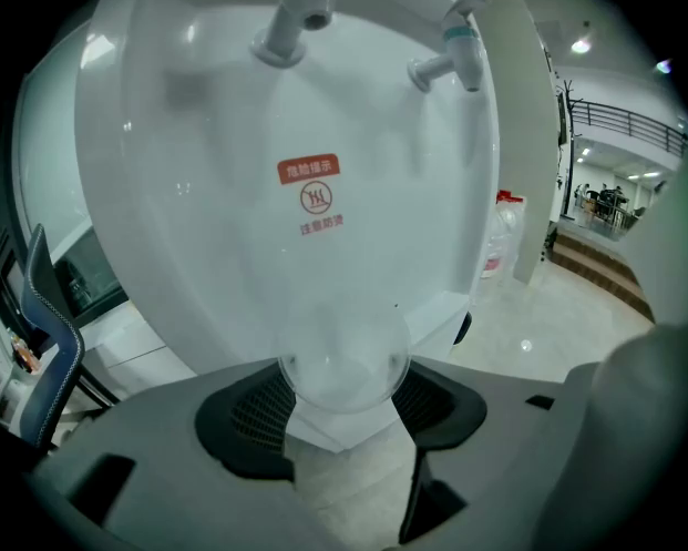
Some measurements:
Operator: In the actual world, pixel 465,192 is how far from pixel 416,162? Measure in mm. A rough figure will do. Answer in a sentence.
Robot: The actual distance between pixel 465,192 and pixel 416,162 is close to 82 millimetres.
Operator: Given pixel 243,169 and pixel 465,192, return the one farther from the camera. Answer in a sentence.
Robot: In terms of distance to the camera, between pixel 243,169 and pixel 465,192 the larger belongs to pixel 465,192.
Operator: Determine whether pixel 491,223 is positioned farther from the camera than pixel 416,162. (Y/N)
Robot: Y
